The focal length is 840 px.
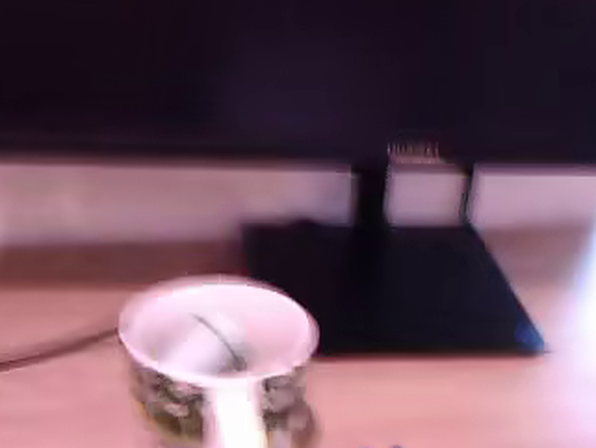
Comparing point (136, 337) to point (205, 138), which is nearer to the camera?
point (136, 337)

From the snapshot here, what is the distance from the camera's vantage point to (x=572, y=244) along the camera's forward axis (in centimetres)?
62.6

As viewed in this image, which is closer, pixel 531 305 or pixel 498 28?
pixel 498 28

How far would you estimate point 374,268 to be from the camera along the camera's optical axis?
0.557 metres

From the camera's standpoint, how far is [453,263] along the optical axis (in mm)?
570

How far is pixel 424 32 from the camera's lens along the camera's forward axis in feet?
1.461

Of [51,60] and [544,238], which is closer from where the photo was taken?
[51,60]

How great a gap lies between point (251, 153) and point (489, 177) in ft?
0.871

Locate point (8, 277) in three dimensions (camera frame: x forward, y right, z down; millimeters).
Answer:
(540, -182, 34)

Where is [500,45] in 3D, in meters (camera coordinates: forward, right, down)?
(0.453, 0.108, -0.095)

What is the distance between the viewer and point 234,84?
451 millimetres

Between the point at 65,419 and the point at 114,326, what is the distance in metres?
0.085

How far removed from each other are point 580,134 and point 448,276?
0.420ft

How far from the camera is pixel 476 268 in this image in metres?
0.564

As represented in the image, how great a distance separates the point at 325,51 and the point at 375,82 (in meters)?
0.033

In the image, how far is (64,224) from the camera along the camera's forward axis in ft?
2.047

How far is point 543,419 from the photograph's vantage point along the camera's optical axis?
1.433 ft

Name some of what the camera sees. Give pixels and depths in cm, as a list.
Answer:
- coffee cup (218,389): 33.5 cm
